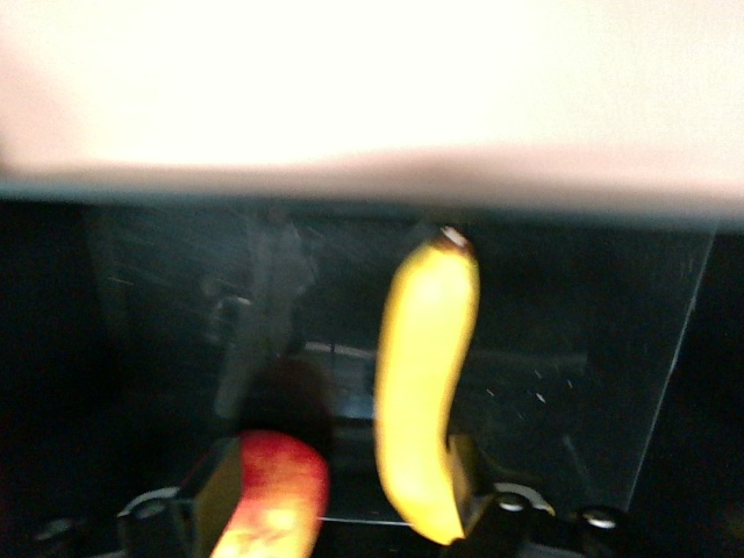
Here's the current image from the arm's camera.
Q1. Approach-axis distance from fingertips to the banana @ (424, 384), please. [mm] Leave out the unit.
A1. 41

